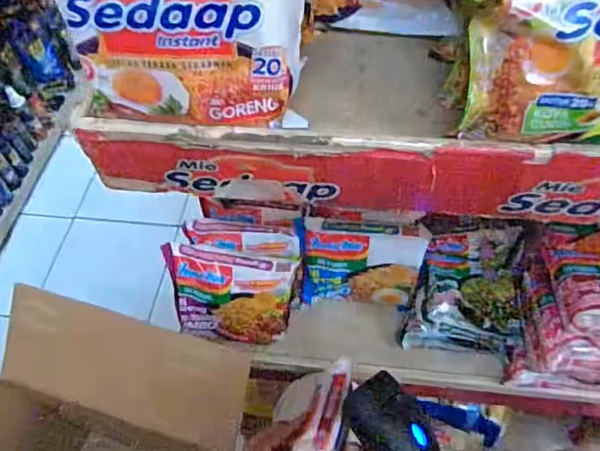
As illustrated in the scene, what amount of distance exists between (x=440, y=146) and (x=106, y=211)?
50.48 inches

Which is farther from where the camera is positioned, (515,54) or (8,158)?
(8,158)

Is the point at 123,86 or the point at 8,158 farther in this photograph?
the point at 8,158

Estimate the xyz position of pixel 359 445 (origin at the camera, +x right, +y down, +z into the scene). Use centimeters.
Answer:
(5.0, 18.7, 44.8)

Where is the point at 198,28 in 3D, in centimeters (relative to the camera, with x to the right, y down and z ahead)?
(-5.6, -10.9, 29.1)

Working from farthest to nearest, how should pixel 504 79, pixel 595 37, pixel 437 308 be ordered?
pixel 437 308 → pixel 504 79 → pixel 595 37

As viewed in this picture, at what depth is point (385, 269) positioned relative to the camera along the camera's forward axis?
2.125 ft

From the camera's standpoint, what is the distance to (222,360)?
673mm

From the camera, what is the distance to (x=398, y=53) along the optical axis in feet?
1.245

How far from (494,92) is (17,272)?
133.6cm

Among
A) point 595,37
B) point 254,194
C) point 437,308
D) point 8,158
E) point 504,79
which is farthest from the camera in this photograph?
point 8,158

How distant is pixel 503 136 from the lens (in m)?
0.310

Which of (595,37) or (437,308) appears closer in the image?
(595,37)

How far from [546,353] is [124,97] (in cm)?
48.4

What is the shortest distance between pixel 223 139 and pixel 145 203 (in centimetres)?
117.0

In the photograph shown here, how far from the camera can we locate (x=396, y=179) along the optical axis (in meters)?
0.639

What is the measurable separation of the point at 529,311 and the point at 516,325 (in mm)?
24

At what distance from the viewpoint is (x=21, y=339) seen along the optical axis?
2.045 ft

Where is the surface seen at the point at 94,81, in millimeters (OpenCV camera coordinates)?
(-123, -86, 314)

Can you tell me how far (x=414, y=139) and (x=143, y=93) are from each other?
0.168m

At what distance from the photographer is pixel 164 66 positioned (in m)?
0.306

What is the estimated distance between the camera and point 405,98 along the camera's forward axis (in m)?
0.355

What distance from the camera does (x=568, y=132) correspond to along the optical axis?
29.8cm
